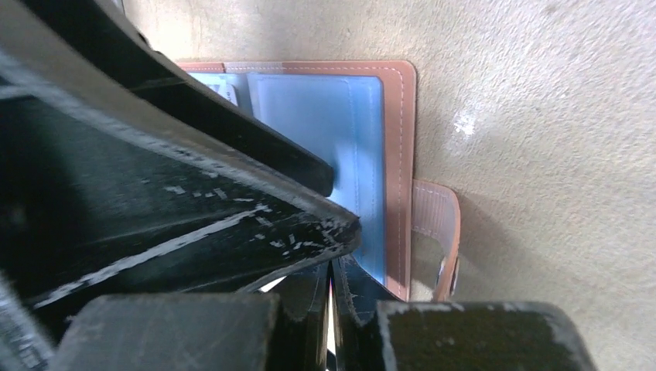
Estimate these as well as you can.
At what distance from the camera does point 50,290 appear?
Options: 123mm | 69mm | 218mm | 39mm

69mm

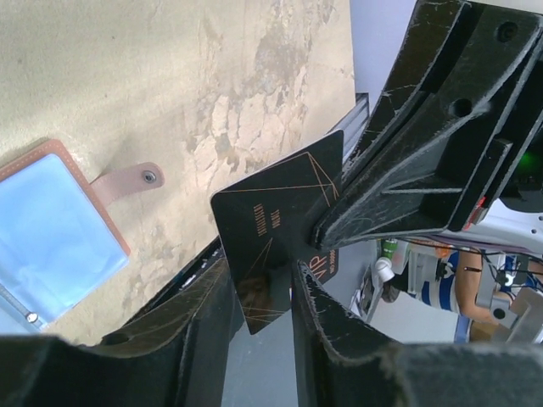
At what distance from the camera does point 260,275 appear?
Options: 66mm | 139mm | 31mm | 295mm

139mm

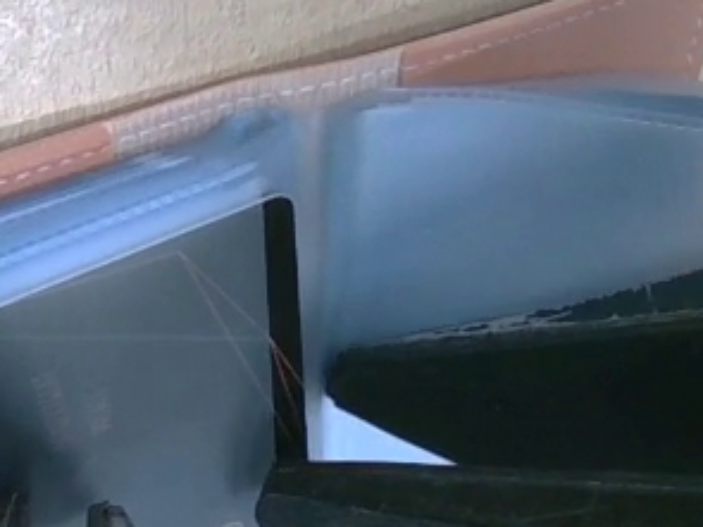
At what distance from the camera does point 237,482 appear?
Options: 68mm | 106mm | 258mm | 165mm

165mm

